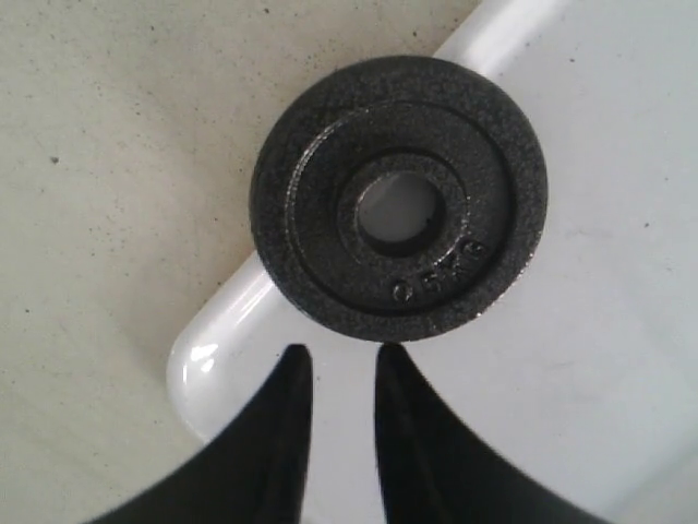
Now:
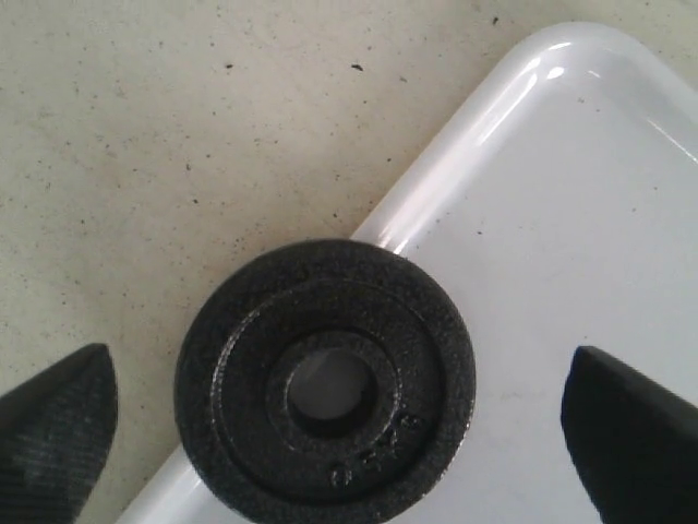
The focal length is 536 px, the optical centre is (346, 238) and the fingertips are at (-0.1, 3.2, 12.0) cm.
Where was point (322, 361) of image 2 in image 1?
[391, 186]
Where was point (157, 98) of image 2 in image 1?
out of view
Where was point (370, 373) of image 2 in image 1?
[439, 200]
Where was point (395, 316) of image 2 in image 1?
[472, 142]
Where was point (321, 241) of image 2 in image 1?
[402, 57]
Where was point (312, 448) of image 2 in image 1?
[378, 263]
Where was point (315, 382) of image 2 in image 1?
[382, 207]
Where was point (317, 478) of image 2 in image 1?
[380, 292]
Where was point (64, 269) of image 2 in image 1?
[137, 78]
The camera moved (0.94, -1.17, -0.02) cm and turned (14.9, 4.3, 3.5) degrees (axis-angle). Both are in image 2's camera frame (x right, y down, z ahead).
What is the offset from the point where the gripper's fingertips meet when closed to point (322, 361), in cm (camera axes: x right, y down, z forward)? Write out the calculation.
Same point in image 1: (391, 186)
Lens distortion: small
With the camera's turn undone = (391, 186) rotated by (-14.9, -4.3, -3.5) degrees = (352, 325)
Disparity in y = 325 - 361 = -36 px
Pixels from centre = 325 - 238 = 87 px
Depth = (focal length * move down - pixels from centre * move ahead) / disparity = (536 * (-1.17) - 87 * (-0.02)) / (-36) = (-627.12 - (-1.74)) / (-36) = -625.38 / (-36) = 17.4 cm
Right of the camera = (x - centre x) * depth / focal length = (322 - 346) * 17.4 / 536 = -0.8 cm
Down from the camera = (y - centre y) * depth / focal length = (361 - 238) * 17.4 / 536 = 4.0 cm
From the fingertips = (right, down, depth) - fingertips = (-0.8, 4.0, 17.4) - (-0.1, 3.2, 12.0) = (-0.7, 0.8, 5.4) cm
Is that point where the fingertips would close? no
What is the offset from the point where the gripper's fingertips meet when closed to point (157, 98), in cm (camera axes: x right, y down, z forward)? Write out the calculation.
Same point in image 1: out of view, so can't triangulate
Depth ≈ 18.4 cm
Right of the camera = (x - centre x) * depth / focal length = (157 - 346) * 18.4 / 536 = -6.5 cm
Down from the camera = (y - centre y) * depth / focal length = (98 - 238) * 18.4 / 536 = -4.8 cm
From the fingertips = (right, down, depth) - fingertips = (-6.5, -4.8, 18.4) - (-0.1, 3.2, 12.0) = (-6.4, -8.0, 6.4) cm
Is that point where the fingertips would close? no
